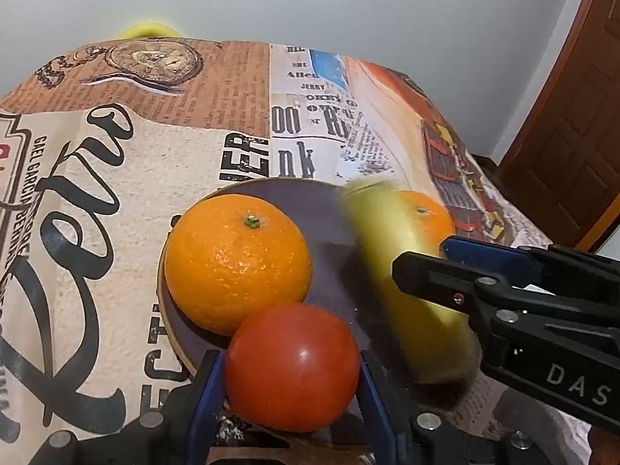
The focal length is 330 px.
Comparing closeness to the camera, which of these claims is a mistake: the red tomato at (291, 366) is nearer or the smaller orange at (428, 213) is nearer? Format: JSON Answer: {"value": "the smaller orange is nearer"}
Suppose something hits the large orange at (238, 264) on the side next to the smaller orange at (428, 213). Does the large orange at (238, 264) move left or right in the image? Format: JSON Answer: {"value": "left"}
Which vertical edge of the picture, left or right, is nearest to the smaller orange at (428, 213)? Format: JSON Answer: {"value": "right"}
